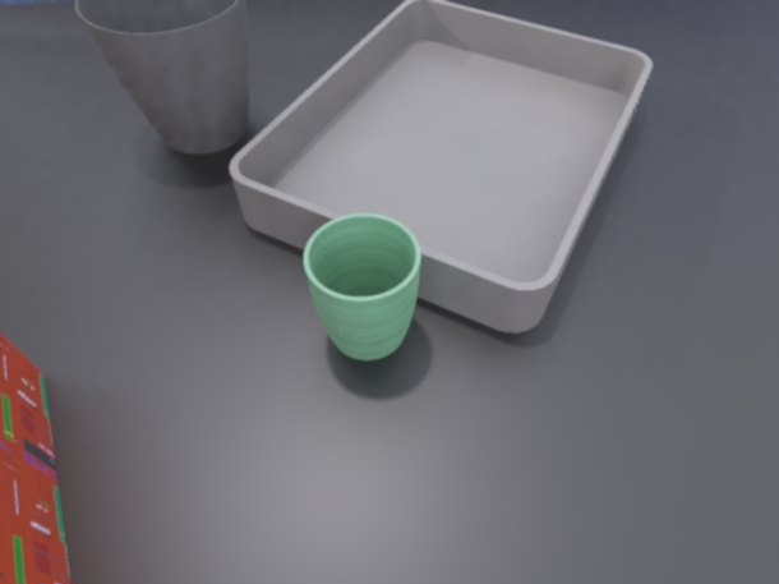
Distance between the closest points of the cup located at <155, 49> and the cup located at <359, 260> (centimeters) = 13.5 centimeters
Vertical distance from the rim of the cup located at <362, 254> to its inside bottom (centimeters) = 5.2 centimeters
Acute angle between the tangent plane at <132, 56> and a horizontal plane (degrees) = 83°
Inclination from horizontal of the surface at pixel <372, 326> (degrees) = 87°
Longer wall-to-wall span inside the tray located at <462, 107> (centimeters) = 22.8 centimeters
